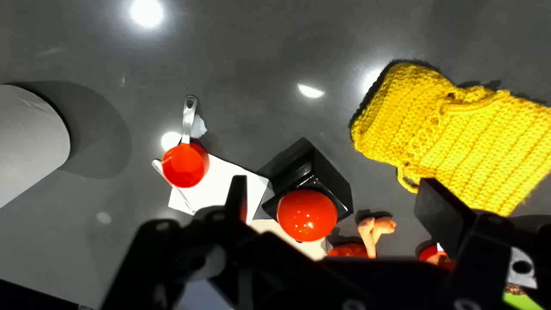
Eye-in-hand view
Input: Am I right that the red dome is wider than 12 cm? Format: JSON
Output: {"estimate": false}
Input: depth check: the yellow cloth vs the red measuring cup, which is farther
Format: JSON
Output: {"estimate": "red measuring cup"}
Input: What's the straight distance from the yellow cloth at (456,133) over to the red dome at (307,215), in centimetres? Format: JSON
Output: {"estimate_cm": 22.7}
